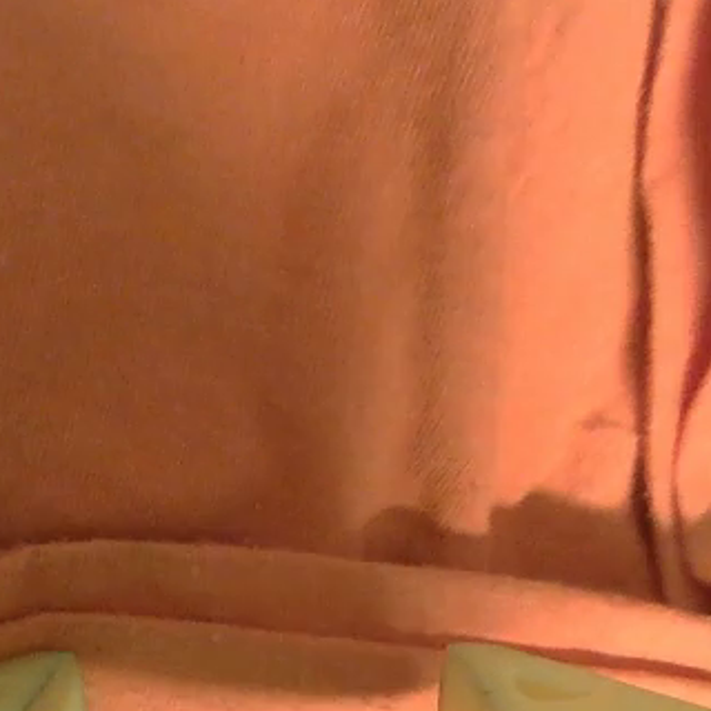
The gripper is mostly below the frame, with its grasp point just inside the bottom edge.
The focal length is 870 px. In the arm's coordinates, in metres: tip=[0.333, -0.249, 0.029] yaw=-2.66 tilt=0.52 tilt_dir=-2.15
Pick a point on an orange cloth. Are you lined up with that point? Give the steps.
Orange cloth: at (409, 256)
Spot straight below the gripper: (259, 684)
Offset right in the image ≈ 0.021 m
Offset up in the image ≈ 0.044 m
Image right, in the arm's axes = (cos(yaw), sin(yaw)) = (cos(-2.66), sin(-2.66)) = (-0.886, -0.463)
Image up, in the arm's axes = (-sin(yaw), cos(yaw)) = (0.463, -0.886)
Move = offset right × image right + offset up × image up = 0.021 × (-0.886, -0.463) + 0.044 × (0.463, -0.886) = (0.002, -0.049) m
New position = tip + move = (0.333, -0.249) + (0.002, -0.049) = (0.335, -0.298) m
Distance to move = √(0.002² + (-0.049)²) = 0.049 m
Lined up (within 0.02 m)? 0.049 ≥ 0.02, so no
